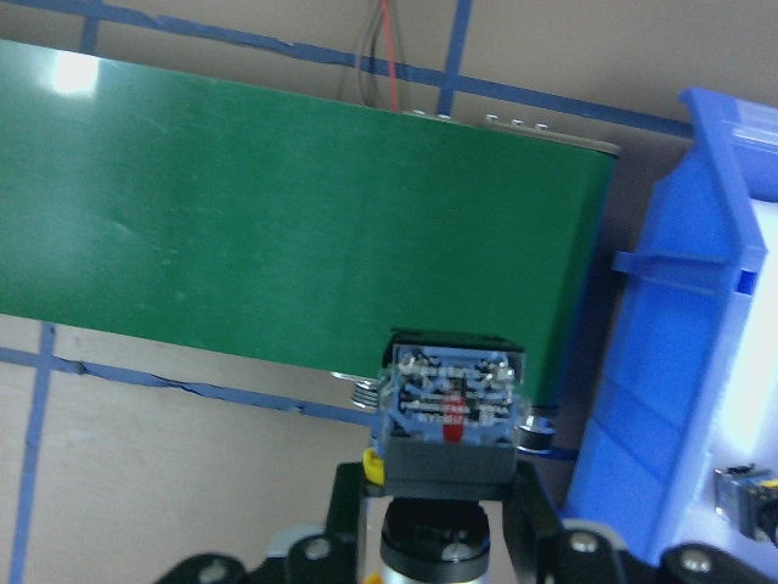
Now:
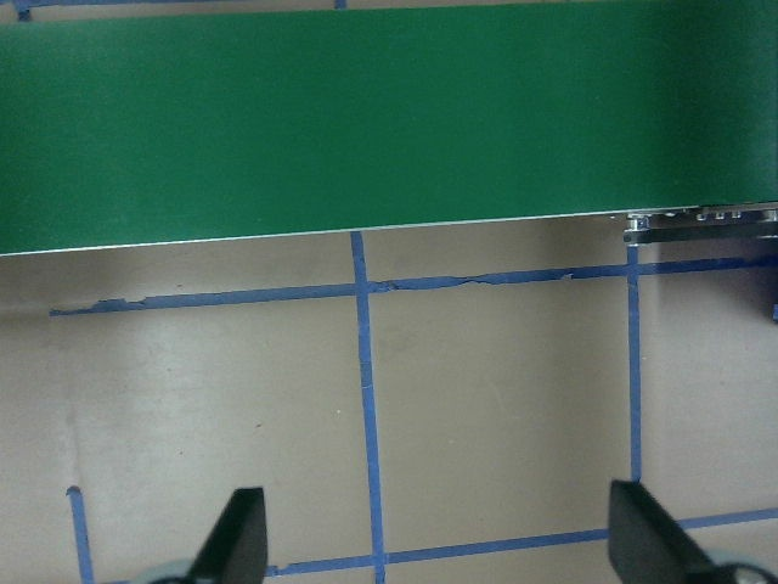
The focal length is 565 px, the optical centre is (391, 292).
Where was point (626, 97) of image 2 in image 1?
[355, 231]
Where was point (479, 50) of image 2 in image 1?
[174, 128]
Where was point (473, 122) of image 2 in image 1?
[150, 214]
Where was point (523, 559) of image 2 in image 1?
out of view
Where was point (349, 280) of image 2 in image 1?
[32, 349]
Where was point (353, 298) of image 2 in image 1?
[31, 369]
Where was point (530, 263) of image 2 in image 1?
[254, 383]
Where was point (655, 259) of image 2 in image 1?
hidden
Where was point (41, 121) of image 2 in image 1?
out of view
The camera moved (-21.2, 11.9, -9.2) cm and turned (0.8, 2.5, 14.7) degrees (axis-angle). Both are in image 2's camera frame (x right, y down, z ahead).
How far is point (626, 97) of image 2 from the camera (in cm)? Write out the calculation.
Match in image 1: (355, 231)
Lens distortion: small
Without the rotation = (355, 231) rotated by (-0.8, -2.5, -14.7) degrees = (317, 253)
Disparity in x = 317 - 626 = -309 px
Pixels from centre = 317 - 391 = -74 px
Depth = (focal length * move right - pixels from centre * move ahead) / disparity = (565 * (-21.2) - (-74) * (-9.2)) / (-309) = (-11978 - 680.8) / (-309) = -12658.8 / (-309) = 41.0 cm
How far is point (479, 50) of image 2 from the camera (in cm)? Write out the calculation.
Match in image 1: (174, 128)
Lens distortion: small
Without the rotation = (174, 128) rotated by (-0.8, -2.5, -14.7) degrees = (112, 198)
Disparity in x = 112 - 479 = -367 px
Pixels from centre = 112 - 391 = -279 px
Depth = (focal length * move right - pixels from centre * move ahead) / disparity = (565 * (-21.2) - (-279) * (-9.2)) / (-367) = (-11978 - 2566.8) / (-367) = -14544.8 / (-367) = 39.6 cm
